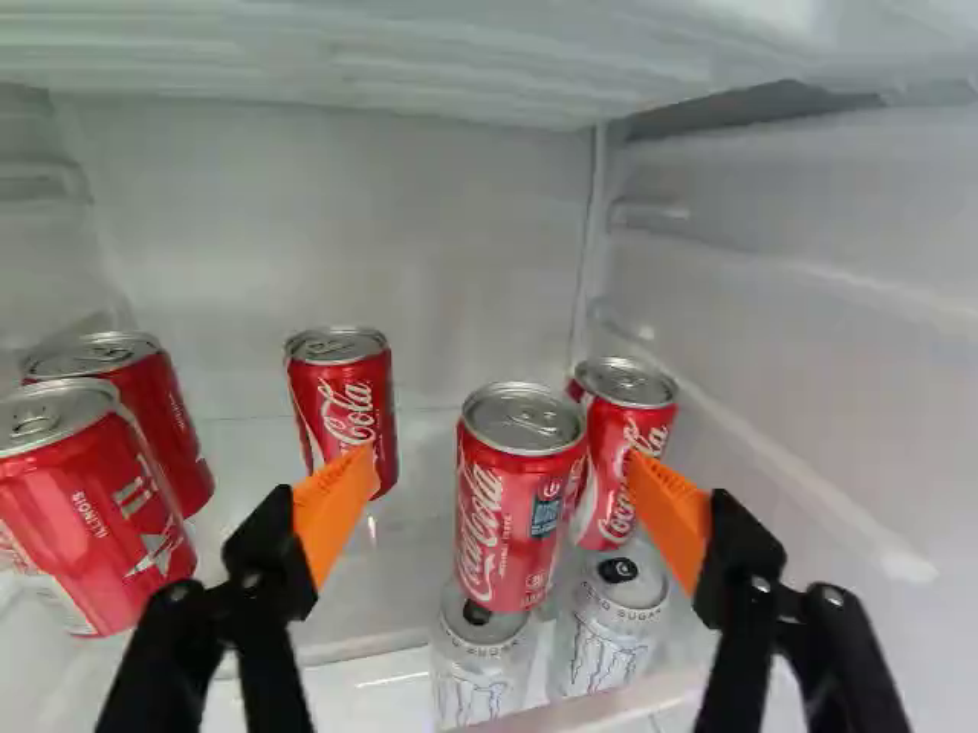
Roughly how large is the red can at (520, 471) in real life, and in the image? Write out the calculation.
Real size ≈ 10.9 cm
Opposite edges: (517, 612), (522, 384)
Apparent size = √((522 − 517)² + (612 − 384)²) = 228 px
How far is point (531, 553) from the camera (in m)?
0.159
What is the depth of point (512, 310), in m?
0.355
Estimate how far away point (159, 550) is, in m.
0.161
